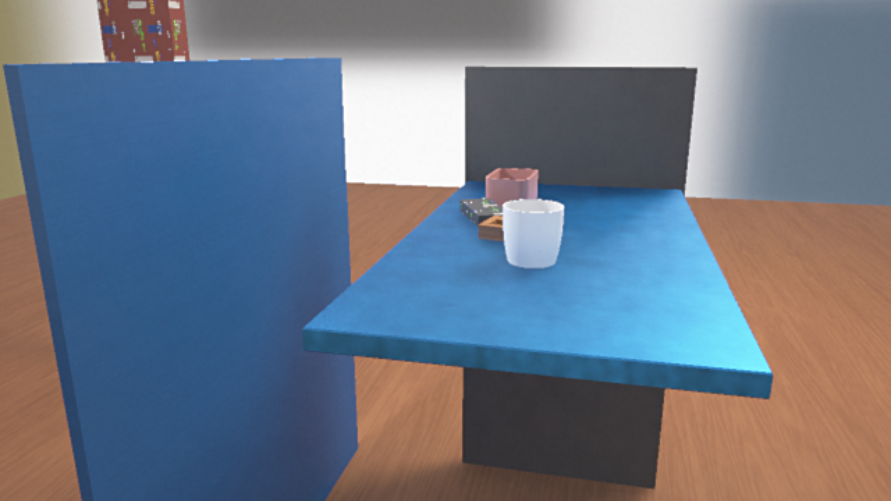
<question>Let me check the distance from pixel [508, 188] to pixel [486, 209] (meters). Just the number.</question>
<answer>0.113</answer>
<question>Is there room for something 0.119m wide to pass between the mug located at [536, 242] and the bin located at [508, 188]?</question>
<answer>Yep.</answer>
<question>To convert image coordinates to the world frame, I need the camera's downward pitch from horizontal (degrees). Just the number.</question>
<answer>16</answer>
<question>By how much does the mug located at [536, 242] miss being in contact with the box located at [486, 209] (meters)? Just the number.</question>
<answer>0.136</answer>
